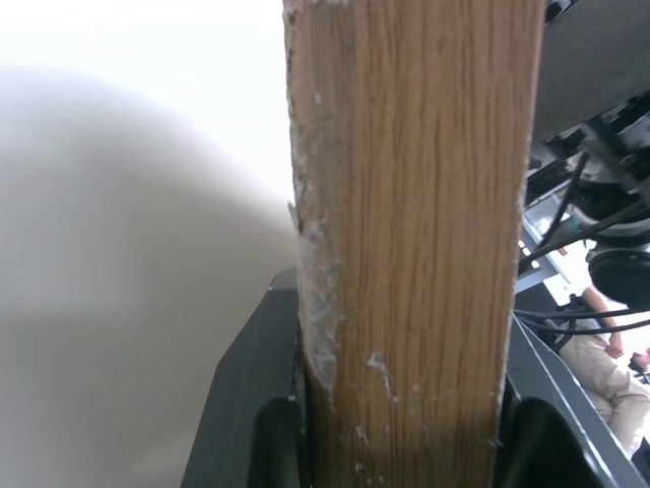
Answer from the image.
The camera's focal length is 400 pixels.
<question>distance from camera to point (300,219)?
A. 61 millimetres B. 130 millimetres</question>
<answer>A</answer>
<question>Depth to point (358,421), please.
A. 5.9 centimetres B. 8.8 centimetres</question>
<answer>A</answer>
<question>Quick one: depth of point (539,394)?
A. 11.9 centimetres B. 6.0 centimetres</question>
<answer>B</answer>
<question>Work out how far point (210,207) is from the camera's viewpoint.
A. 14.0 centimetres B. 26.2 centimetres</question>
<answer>A</answer>
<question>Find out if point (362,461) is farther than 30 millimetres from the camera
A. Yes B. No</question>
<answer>A</answer>
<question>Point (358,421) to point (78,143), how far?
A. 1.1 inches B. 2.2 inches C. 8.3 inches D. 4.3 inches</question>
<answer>D</answer>
